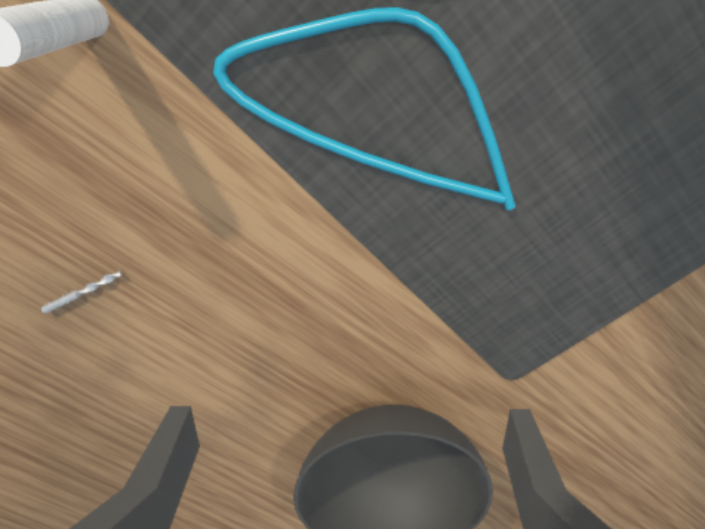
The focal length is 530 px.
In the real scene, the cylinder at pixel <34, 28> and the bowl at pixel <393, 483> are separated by 43 cm, point to point.
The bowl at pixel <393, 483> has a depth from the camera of 49 cm.
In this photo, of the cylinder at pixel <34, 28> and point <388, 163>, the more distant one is point <388, 163>.
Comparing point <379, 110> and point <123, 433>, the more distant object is point <123, 433>.
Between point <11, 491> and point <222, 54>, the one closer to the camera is point <222, 54>.
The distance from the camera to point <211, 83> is 32 cm.
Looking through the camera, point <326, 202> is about 36 cm away.
